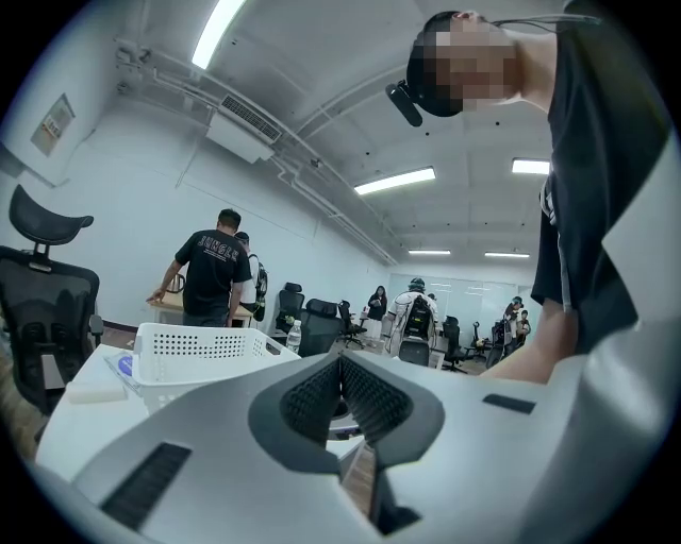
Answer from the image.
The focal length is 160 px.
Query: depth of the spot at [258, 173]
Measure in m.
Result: 2.442 metres
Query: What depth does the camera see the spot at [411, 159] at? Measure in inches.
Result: 97.8 inches
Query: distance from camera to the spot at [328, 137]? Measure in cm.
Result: 232.4 centimetres
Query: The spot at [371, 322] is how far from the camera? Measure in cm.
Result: 372.4 centimetres
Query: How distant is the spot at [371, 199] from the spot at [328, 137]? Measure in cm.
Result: 202.0 centimetres
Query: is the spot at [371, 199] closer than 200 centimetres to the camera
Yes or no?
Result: No
